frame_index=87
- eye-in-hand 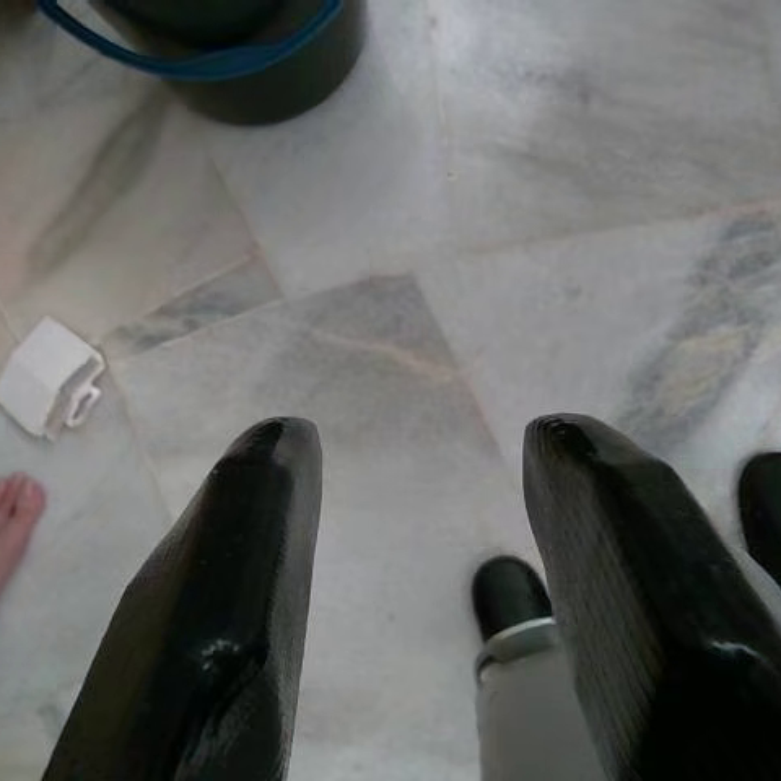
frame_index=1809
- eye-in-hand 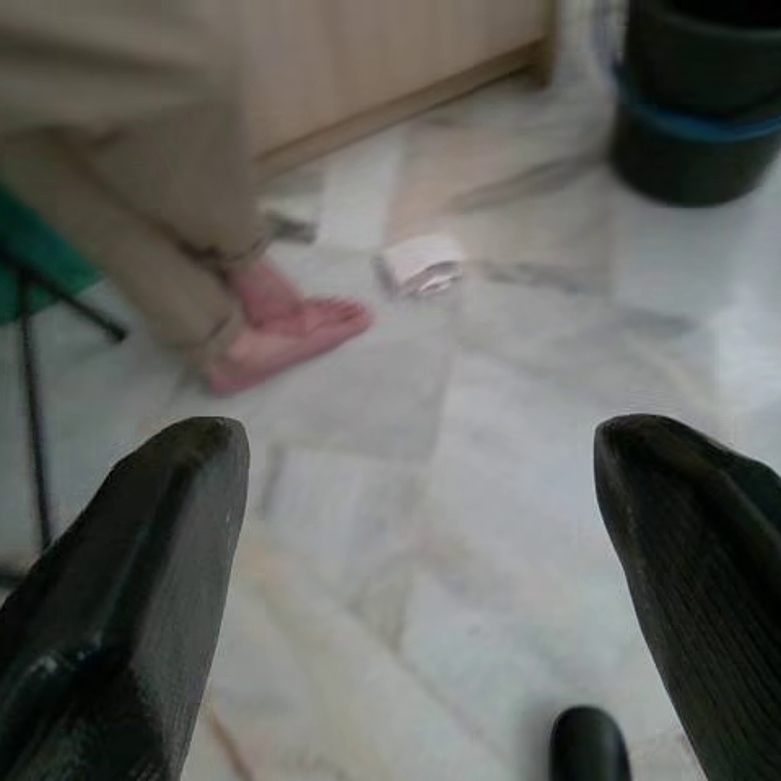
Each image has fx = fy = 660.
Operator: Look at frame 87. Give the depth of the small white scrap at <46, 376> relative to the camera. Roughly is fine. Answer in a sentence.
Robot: The small white scrap at <46, 376> sits about 27 in away.
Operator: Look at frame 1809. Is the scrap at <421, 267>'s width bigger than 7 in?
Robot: Nope.
